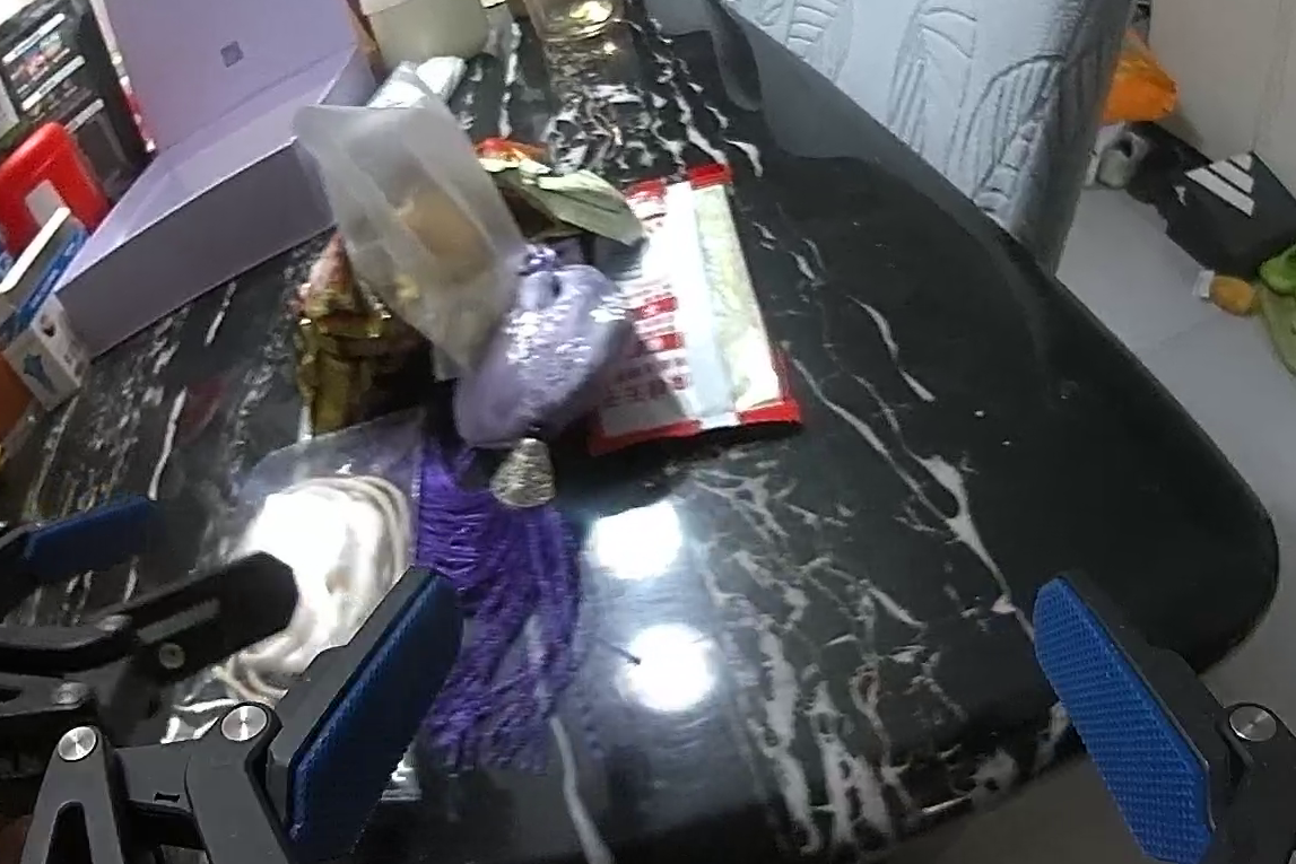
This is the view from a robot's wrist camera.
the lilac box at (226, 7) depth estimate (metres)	0.39
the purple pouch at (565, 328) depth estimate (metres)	0.17
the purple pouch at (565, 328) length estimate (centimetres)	5
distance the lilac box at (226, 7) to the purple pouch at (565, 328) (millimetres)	511
